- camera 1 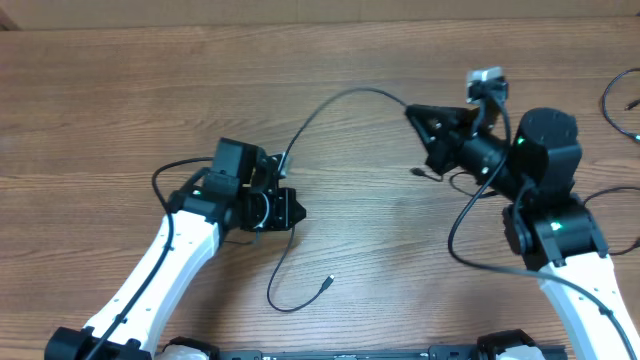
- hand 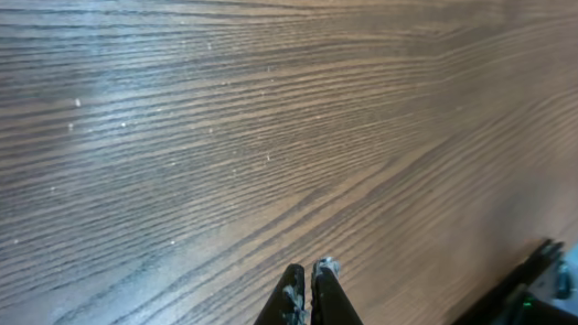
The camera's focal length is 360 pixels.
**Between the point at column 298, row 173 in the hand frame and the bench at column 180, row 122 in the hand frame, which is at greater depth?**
the point at column 298, row 173 in the hand frame

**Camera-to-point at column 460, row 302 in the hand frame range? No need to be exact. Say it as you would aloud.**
thirty-seven centimetres

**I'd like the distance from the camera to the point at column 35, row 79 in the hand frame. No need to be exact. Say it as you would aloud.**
fifteen centimetres

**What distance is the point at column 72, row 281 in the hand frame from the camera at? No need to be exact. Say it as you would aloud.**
seventeen centimetres

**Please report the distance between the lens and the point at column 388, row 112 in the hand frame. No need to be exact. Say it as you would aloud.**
twenty-six centimetres

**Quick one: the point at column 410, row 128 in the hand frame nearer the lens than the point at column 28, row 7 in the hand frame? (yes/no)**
no

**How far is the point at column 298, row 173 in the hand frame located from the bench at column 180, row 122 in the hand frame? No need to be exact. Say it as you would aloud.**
eight centimetres

